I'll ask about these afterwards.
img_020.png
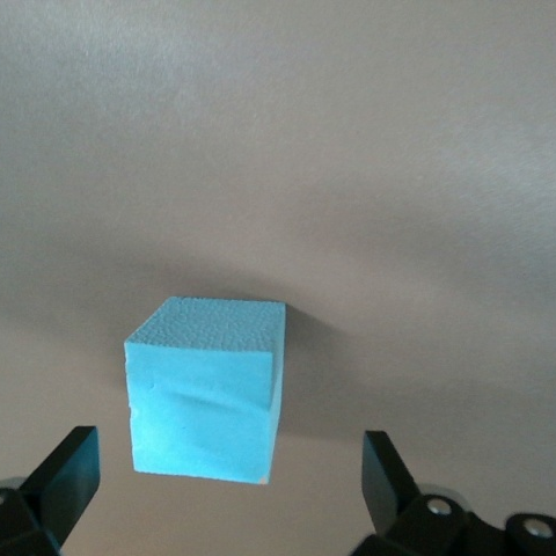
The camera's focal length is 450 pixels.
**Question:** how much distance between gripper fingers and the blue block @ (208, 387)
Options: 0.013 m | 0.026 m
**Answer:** 0.026 m

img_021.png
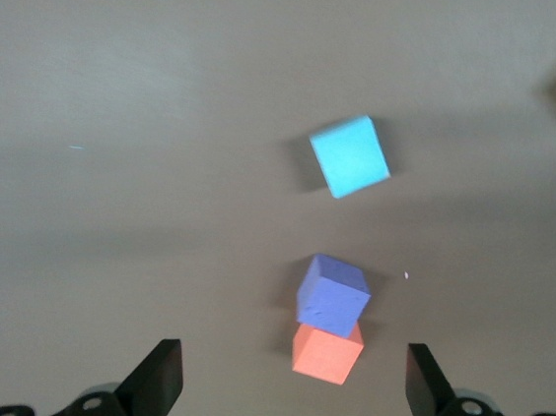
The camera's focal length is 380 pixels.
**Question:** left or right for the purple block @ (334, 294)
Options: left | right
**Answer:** right

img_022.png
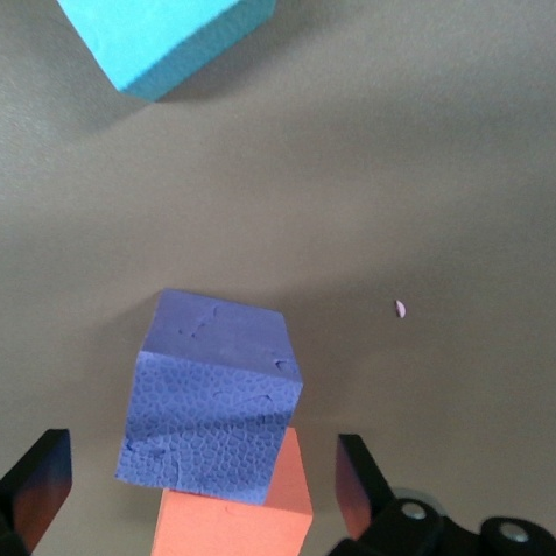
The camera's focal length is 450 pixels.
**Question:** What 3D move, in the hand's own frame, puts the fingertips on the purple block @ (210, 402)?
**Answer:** 0.003 m right, 0.020 m up, 0.000 m forward

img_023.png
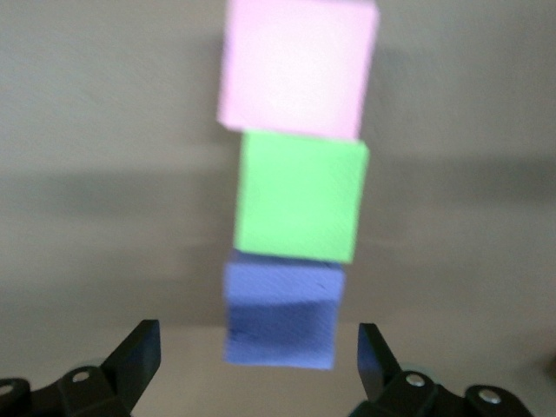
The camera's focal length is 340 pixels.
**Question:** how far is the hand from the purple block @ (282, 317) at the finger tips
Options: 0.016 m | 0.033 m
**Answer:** 0.016 m

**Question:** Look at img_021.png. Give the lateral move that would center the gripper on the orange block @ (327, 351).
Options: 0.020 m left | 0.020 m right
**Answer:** 0.020 m right

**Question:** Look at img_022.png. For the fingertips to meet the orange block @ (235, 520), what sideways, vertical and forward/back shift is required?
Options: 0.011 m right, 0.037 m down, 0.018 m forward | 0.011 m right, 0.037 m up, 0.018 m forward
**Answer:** 0.011 m right, 0.037 m down, 0.018 m forward

